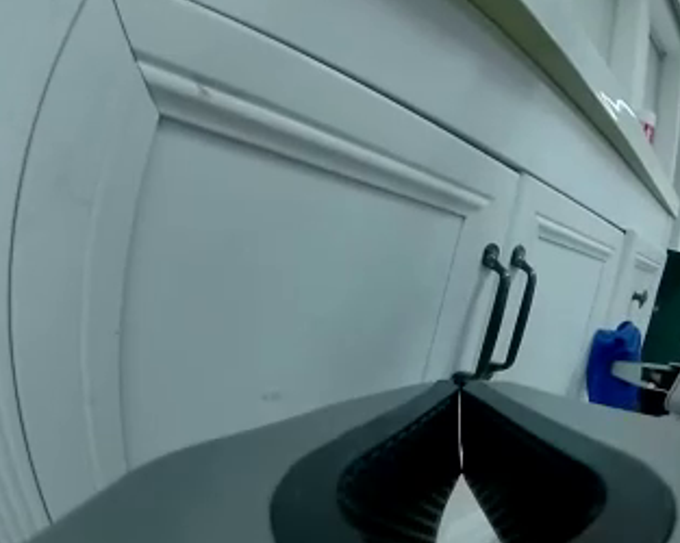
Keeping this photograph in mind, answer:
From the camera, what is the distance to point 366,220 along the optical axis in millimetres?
193

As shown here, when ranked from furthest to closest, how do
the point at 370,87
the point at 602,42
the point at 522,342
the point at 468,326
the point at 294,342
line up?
1. the point at 602,42
2. the point at 522,342
3. the point at 468,326
4. the point at 294,342
5. the point at 370,87

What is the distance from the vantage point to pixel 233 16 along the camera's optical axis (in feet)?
0.43

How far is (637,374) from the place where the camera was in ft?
0.98

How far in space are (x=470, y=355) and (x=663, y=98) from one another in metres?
3.17

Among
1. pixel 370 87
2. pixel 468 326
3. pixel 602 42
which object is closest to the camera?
pixel 370 87

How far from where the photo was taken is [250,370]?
188 millimetres

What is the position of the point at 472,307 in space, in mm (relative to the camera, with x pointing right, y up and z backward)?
(102, -31, -247)

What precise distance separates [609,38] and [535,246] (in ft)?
6.92

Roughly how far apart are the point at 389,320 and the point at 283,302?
0.237 ft

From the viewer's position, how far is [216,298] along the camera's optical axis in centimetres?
17.1

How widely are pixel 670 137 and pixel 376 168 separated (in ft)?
9.96

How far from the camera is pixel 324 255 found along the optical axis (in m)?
0.19

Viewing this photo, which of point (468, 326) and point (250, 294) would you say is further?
point (468, 326)

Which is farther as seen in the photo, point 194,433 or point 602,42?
point 602,42

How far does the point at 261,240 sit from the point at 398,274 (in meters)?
0.09

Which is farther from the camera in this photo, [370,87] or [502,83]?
[502,83]

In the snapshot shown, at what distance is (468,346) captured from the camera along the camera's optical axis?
0.843 feet

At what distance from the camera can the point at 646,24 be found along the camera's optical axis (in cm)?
105.2

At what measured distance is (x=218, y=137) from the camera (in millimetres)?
150

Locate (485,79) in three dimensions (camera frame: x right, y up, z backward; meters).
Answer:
(0.095, 0.138, -0.192)

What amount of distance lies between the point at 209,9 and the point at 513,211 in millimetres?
245

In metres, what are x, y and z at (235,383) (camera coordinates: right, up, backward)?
(-0.058, -0.060, -0.187)
